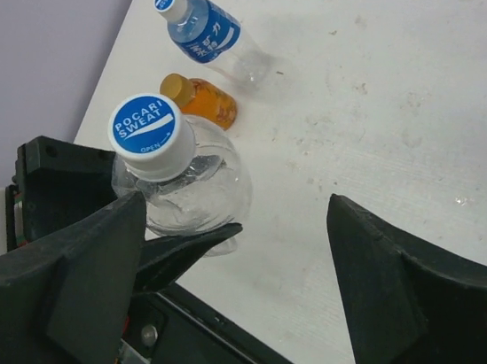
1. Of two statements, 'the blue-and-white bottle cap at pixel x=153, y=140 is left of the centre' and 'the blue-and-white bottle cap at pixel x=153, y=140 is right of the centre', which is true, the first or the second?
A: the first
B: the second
A
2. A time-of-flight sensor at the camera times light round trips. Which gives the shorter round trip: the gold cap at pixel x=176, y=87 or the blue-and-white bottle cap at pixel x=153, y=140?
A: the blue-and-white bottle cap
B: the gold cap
A
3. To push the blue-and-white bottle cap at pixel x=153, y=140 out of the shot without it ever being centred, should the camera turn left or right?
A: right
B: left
A
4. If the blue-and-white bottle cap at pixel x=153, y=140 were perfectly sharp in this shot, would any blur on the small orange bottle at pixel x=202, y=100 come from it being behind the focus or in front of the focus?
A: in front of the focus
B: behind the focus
B
